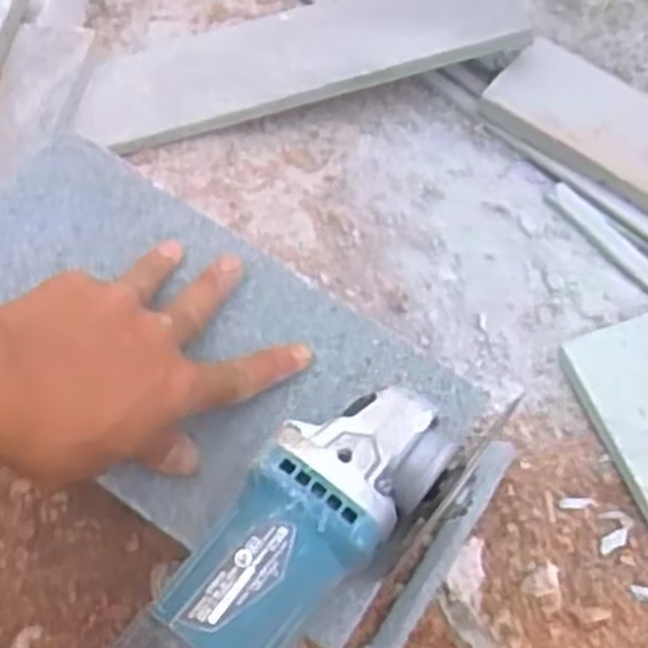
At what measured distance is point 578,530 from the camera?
0.542 m

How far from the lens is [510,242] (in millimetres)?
614

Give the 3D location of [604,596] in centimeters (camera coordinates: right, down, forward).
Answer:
(14.9, 14.5, 52.3)

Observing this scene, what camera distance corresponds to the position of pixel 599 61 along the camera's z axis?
2.201ft

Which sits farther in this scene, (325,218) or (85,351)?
(325,218)

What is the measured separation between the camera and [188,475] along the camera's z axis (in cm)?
46.4

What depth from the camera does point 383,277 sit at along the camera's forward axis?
1.946 ft

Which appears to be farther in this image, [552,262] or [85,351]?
[552,262]

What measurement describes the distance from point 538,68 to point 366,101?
11.8 cm

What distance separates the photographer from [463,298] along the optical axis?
23.47 inches

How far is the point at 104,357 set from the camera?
0.402m

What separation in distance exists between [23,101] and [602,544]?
462mm

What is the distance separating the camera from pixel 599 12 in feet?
2.273

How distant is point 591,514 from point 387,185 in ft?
0.776

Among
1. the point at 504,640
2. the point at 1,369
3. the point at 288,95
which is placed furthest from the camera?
the point at 288,95

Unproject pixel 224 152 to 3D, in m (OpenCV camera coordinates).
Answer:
(-0.067, -0.116, 0.631)

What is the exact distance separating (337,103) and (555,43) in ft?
0.519

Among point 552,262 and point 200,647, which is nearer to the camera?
point 200,647

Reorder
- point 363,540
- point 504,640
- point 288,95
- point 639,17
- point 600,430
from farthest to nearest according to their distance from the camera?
point 639,17
point 288,95
point 600,430
point 504,640
point 363,540

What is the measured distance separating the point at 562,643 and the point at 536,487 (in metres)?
0.087

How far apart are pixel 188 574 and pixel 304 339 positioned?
0.147 meters

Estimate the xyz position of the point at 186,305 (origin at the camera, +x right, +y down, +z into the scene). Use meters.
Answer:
(-0.070, -0.010, 0.481)

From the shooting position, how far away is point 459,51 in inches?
24.40
